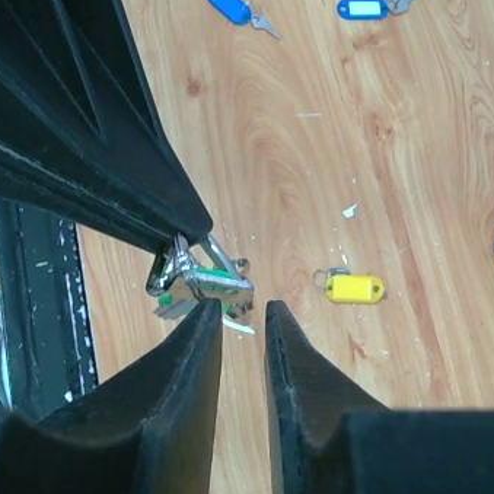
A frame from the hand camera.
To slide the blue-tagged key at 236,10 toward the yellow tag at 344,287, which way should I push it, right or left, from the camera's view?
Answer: Right.
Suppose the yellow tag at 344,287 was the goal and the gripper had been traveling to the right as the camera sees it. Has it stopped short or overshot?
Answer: Stopped short.
